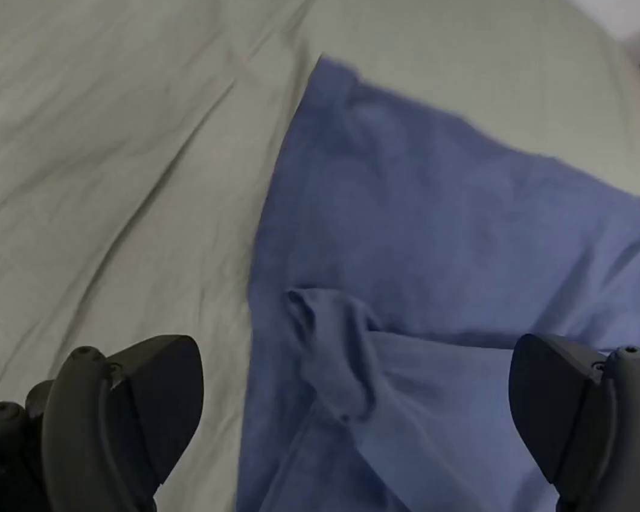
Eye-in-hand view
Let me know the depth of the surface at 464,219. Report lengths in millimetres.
231 millimetres from the camera.

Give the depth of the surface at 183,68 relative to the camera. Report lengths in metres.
Looks like 0.205 metres.

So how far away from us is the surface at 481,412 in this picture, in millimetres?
199 millimetres or so.

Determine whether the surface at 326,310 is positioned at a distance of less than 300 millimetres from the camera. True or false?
true

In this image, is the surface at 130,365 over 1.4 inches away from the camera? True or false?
true

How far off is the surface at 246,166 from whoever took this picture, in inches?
Looks like 7.9 inches.

